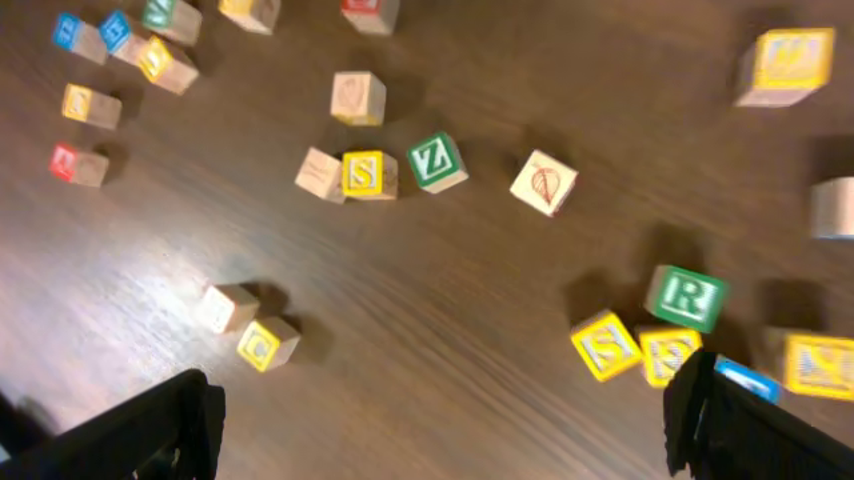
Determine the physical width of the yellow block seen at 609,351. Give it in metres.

Looks like 0.031 meters.

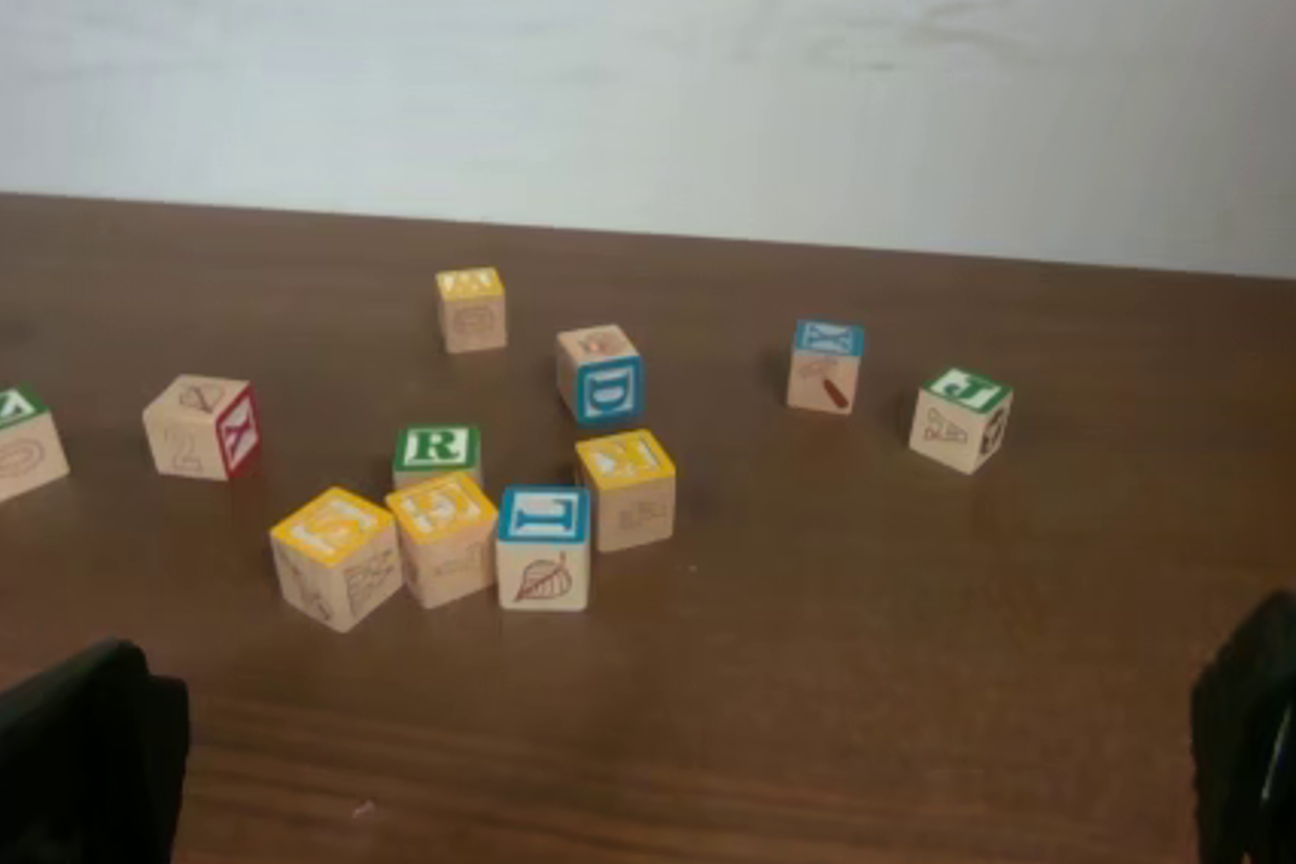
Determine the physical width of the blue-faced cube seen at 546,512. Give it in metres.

Looks like 0.030 meters.

